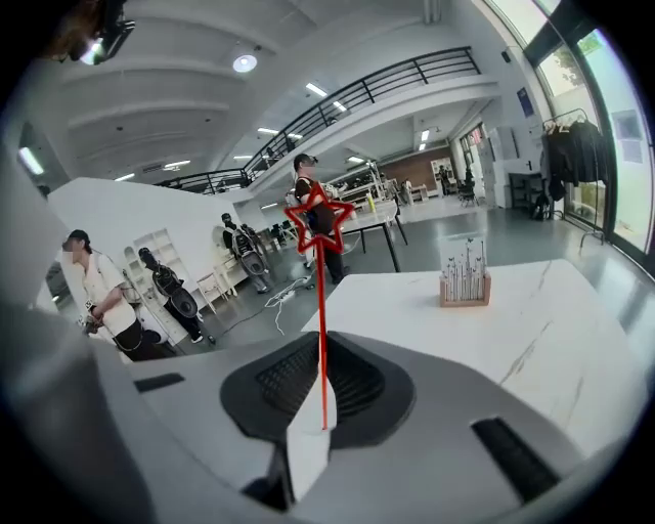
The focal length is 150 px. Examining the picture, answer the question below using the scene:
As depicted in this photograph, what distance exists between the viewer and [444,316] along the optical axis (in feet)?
0.812

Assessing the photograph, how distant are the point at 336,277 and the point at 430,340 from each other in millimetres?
1770

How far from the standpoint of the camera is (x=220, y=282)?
2.881 metres

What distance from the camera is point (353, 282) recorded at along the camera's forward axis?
0.497 m

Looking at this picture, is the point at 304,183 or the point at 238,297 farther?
the point at 238,297

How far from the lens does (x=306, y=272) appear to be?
2.771 metres

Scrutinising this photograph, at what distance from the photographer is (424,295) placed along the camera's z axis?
32.3 centimetres

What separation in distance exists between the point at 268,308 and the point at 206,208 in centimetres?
283.1

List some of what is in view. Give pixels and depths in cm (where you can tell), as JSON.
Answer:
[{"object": "small wooden block", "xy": [466, 303], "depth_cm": 24.1}, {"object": "thin red star stick", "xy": [321, 306]}]

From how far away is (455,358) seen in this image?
17.0cm

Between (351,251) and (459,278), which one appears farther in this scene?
(351,251)

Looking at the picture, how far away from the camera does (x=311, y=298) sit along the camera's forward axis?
1.926 meters

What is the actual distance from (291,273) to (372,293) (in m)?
2.763

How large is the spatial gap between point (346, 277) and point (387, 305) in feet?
0.724

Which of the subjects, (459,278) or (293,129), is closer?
(459,278)

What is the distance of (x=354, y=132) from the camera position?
9.626ft

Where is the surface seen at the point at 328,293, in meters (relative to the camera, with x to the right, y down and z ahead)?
(0.018, 0.443, 1.899)

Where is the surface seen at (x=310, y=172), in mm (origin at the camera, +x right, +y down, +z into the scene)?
(-181, -968, 1620)
